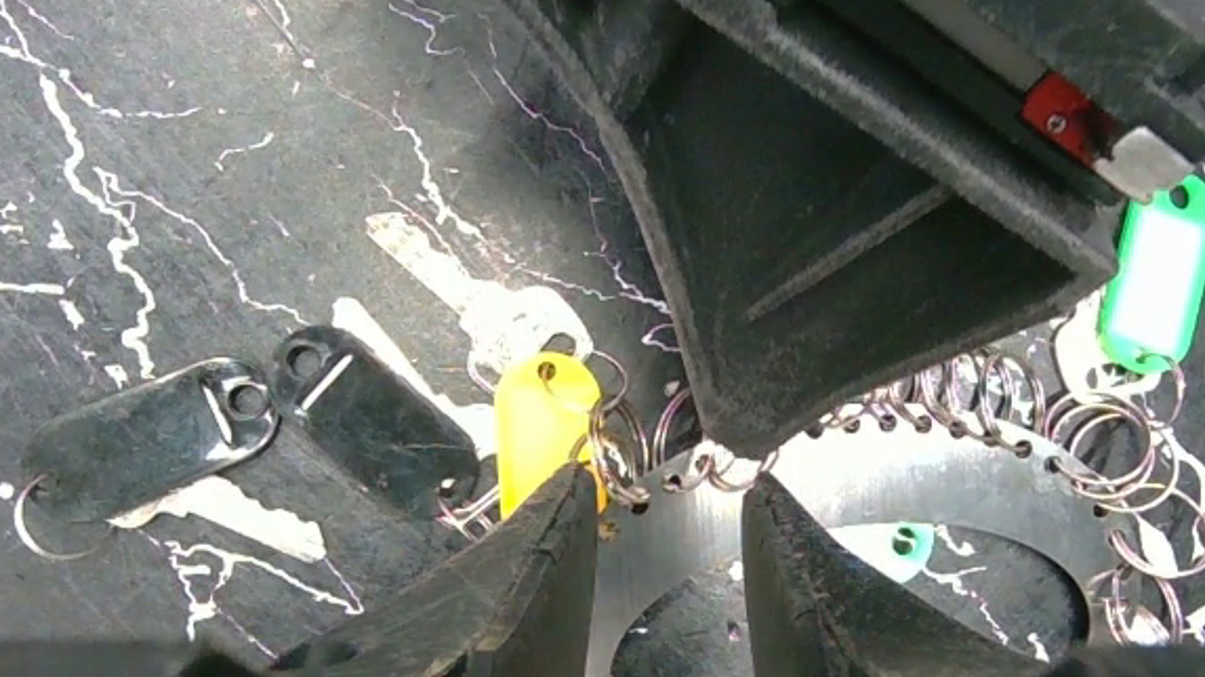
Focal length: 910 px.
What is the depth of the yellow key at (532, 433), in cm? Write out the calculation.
Actual span ≈ 2.0 cm
Edges: (497, 435), (592, 431)
Span in pixels = √((592 - 497)² + (435 - 431)²) = 95 px
Distance from the camera = focal length × actual span / span in pixels = 910 × 2.0 / 95 = 19.2 cm
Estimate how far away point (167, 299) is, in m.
0.184
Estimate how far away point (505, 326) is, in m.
0.193
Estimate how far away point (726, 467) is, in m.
0.196
